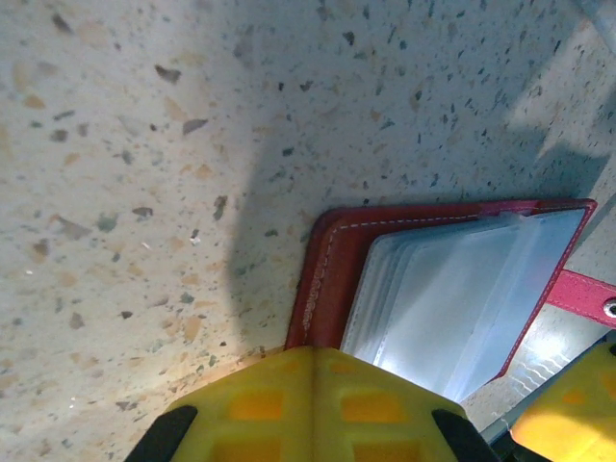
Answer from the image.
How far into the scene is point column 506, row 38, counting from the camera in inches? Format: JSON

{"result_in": 3.5}

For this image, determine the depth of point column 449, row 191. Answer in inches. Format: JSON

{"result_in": 4.1}

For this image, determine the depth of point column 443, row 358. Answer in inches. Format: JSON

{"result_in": 5.0}

